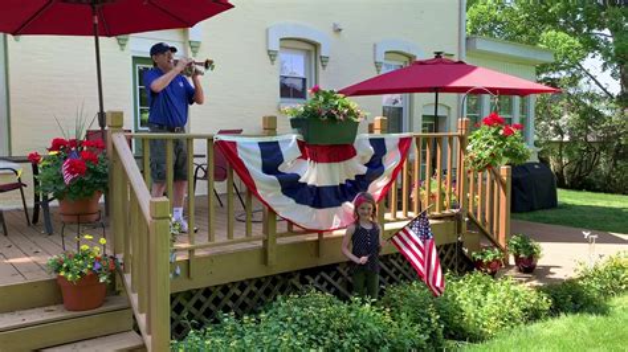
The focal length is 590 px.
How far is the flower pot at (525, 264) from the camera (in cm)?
632.0
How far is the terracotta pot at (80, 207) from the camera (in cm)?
418.0
